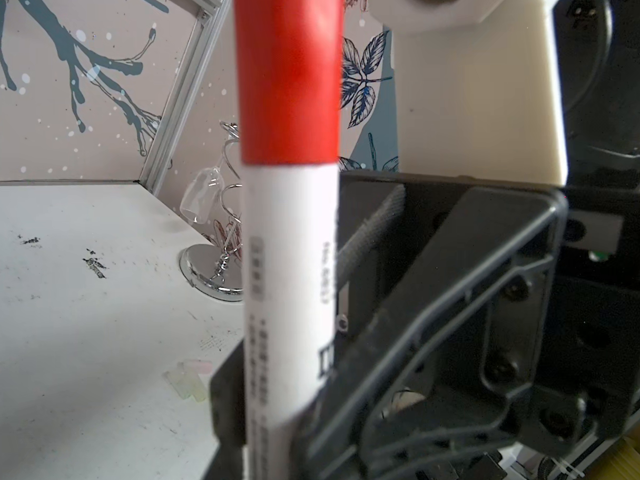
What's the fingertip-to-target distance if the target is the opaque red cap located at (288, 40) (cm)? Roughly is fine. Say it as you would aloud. nine centimetres
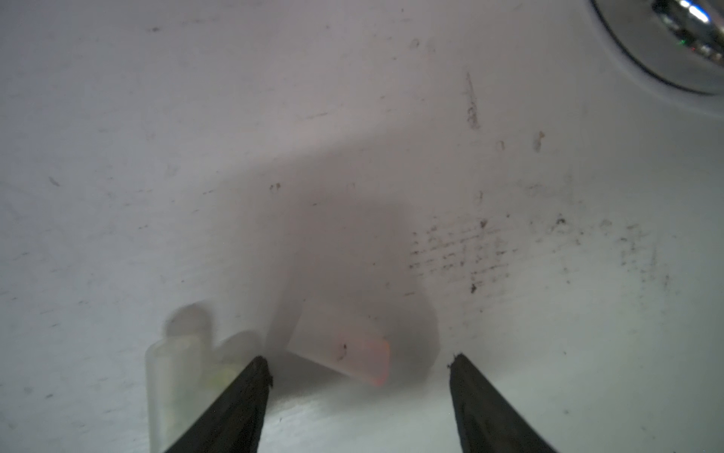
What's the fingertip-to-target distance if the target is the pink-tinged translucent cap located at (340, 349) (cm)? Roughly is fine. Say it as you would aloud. one centimetre
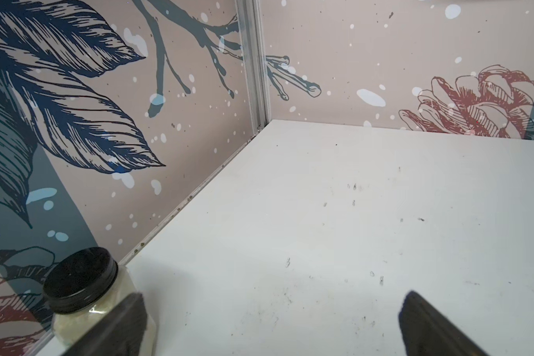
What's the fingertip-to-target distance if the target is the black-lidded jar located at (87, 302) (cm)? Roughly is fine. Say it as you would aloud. fifteen centimetres
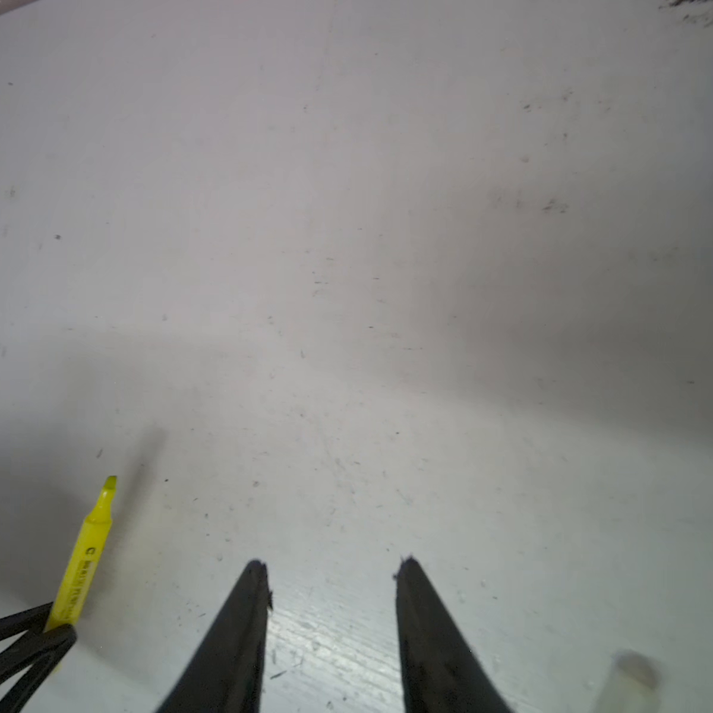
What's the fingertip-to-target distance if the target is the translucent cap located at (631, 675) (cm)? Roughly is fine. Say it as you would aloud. sixteen centimetres
